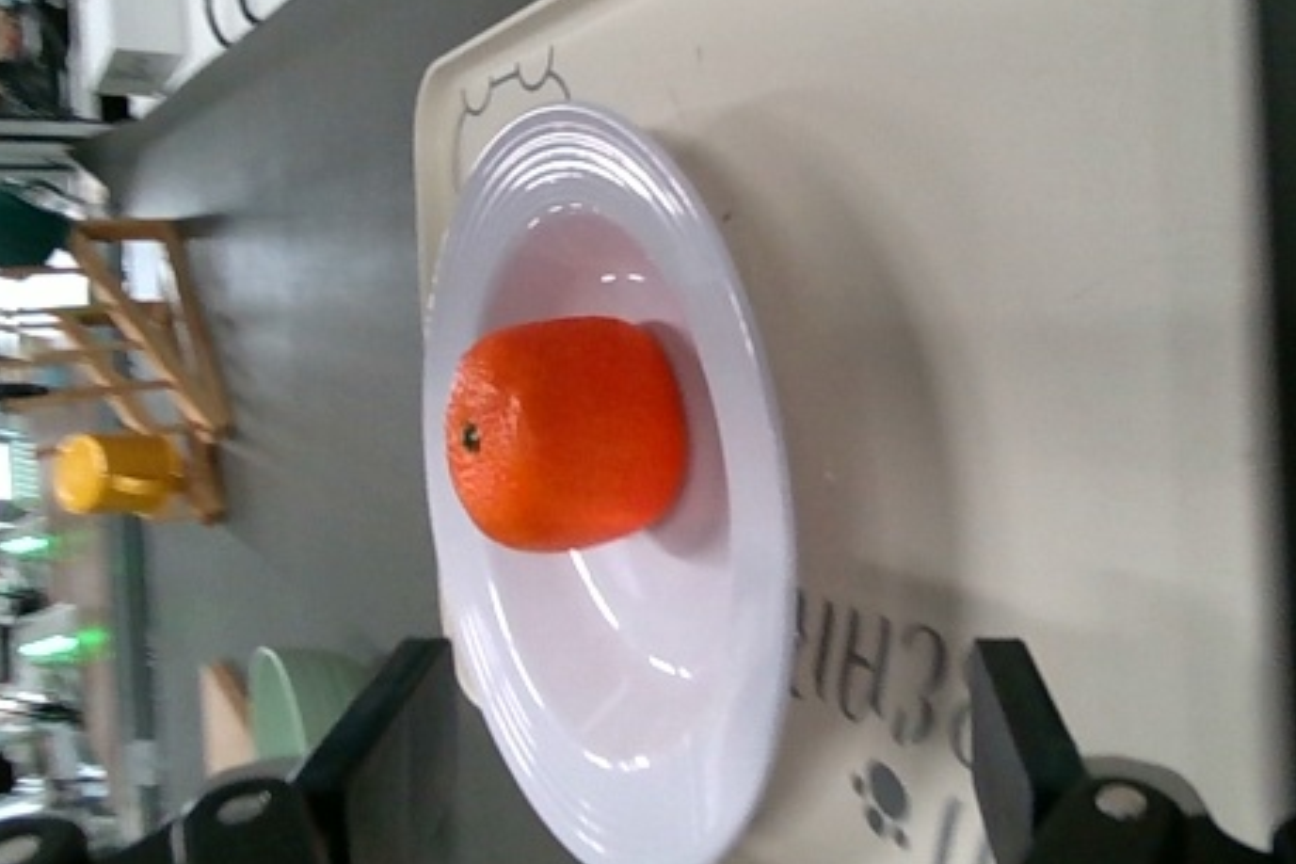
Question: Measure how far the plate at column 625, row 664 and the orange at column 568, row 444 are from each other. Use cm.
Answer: roughly 9.6 cm

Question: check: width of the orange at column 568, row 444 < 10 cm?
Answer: Yes.

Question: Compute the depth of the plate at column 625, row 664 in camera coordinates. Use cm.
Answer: 34.8 cm from the camera.

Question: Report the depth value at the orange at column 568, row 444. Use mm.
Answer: 292 mm from the camera.

